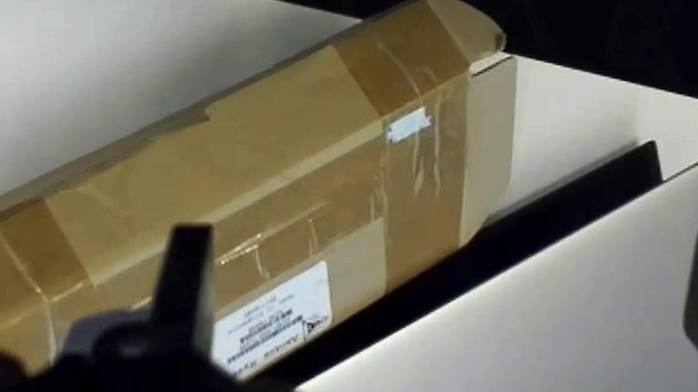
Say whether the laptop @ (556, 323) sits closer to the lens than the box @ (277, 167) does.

no

